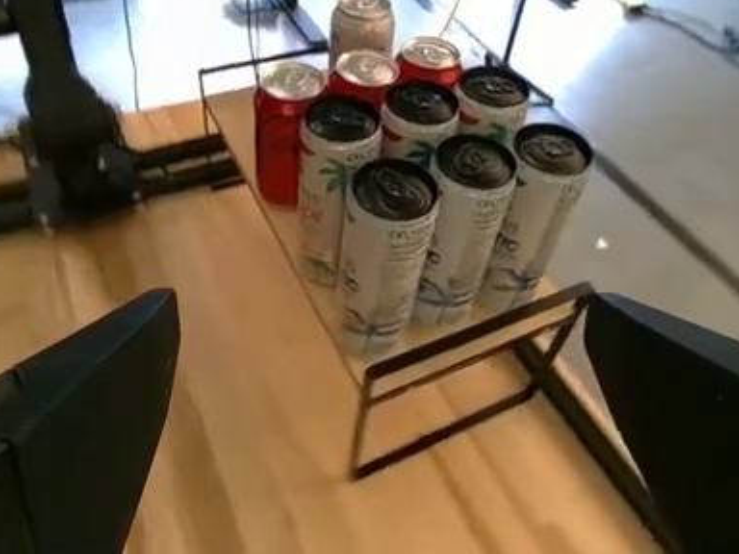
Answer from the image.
<question>Tell me if the tool tip is pointed at the red can at (295, 81) with no more than 20 mm of miss. Yes or no?</question>
<answer>No</answer>
<question>please estimate depth for the canned beverage at (341, 139)
[mm]</question>
<answer>418 mm</answer>
<question>Which way, and how far, should the hand shift sideways to be centered on the canned beverage at (341, 139)? [mm]</question>
<answer>Left: 10 mm</answer>
<question>How far ahead along the tool axis is the red can at (295, 81) from the TCP? [mm]</question>
<answer>426 mm</answer>
